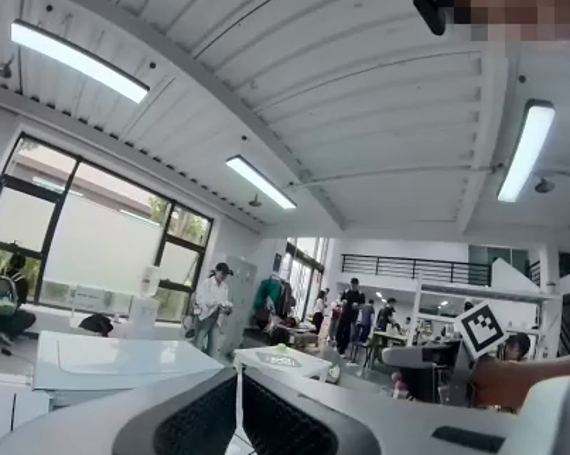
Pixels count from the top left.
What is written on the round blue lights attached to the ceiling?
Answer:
The ceiling lights are long and white, with no visible writing.
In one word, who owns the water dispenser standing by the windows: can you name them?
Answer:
Unknown
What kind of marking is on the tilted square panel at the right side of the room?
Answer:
A black-and-white blocky, code-like pattern
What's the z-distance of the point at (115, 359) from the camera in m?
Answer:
~0.31 m.
